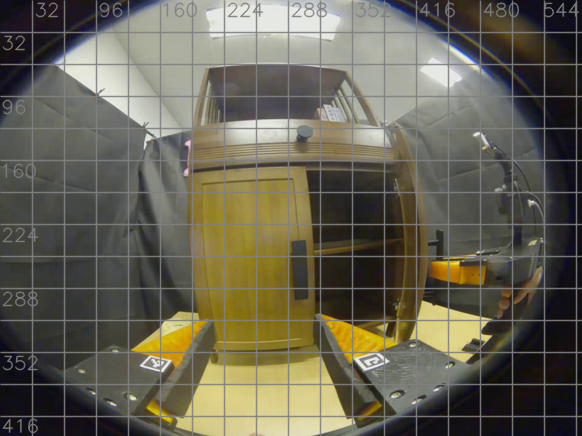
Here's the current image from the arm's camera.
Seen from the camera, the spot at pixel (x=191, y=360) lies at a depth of 2.6 inches.
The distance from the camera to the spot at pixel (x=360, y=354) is 3.0 inches.
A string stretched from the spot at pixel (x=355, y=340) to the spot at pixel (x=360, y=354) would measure 0.7 inches.
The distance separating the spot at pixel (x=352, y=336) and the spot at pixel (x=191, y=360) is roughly 3.9 inches.
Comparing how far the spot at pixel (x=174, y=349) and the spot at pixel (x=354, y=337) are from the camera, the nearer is the spot at pixel (x=174, y=349).
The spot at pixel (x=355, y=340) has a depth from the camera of 3.7 inches.
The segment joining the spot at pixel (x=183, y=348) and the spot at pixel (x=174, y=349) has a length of 0.2 inches.
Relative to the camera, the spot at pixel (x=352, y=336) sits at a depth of 3.9 inches.
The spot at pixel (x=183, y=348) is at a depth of 3.0 inches.
